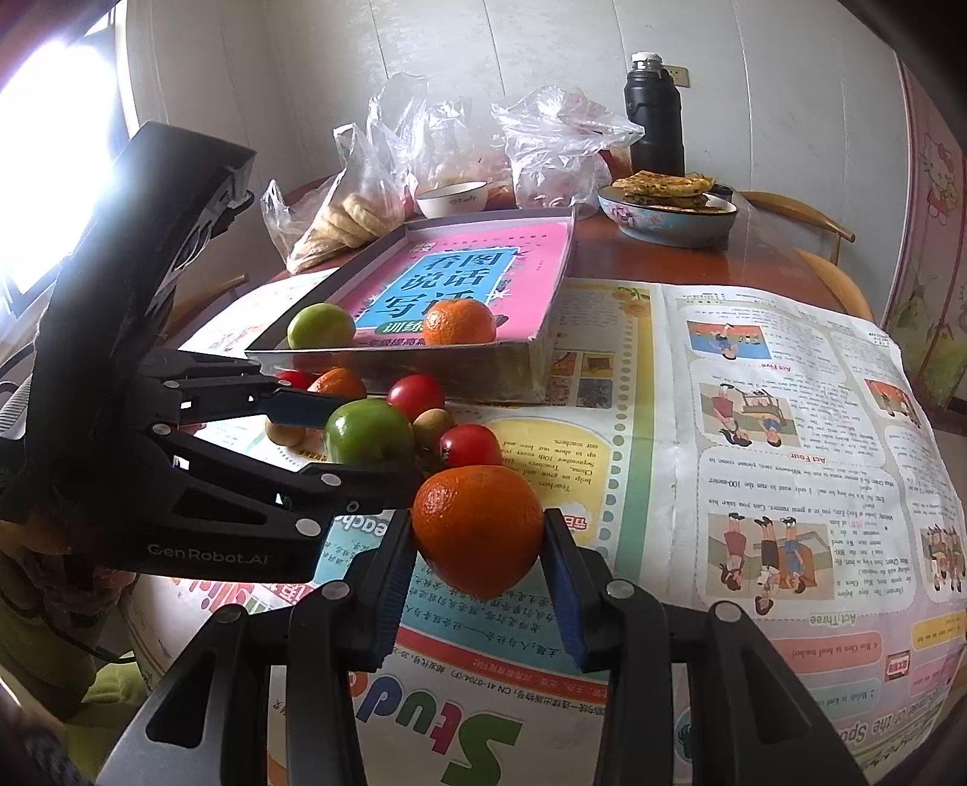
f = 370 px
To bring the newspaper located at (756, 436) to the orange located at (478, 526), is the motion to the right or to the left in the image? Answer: Left.
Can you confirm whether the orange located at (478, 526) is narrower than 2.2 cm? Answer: Nope.
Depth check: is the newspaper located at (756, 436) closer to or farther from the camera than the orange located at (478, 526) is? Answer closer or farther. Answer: Farther.
